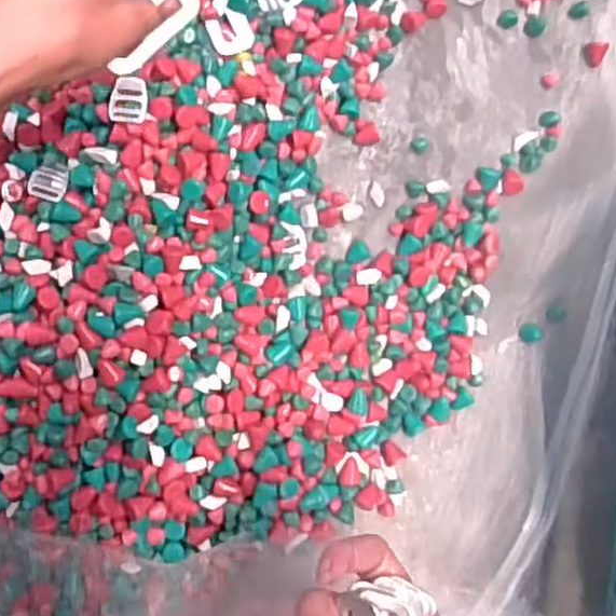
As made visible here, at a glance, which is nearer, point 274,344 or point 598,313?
point 274,344

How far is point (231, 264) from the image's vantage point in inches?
18.66

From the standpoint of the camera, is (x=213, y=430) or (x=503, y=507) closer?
(x=213, y=430)

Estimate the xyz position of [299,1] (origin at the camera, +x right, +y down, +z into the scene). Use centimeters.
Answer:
(-0.6, -19.9, 46.9)

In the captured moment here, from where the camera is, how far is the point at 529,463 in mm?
532

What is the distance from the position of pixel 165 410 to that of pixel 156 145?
165 millimetres

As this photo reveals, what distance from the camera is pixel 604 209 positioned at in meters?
0.536

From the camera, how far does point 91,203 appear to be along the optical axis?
458mm

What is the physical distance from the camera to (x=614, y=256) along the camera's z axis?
544mm

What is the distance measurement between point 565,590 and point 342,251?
29.4 cm

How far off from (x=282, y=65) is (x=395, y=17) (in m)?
0.088

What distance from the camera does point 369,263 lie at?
0.507 meters

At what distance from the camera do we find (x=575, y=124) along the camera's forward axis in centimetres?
53.0

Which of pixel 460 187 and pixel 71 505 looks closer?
pixel 71 505

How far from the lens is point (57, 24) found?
28.6 centimetres

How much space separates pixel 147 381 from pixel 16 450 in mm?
91

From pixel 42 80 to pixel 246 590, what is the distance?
0.342m

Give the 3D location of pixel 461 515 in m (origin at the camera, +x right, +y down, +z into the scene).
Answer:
(0.105, 0.141, 0.530)

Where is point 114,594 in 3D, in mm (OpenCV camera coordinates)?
(-124, 182, 486)

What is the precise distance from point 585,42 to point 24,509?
0.490m

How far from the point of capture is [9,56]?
27.6 centimetres
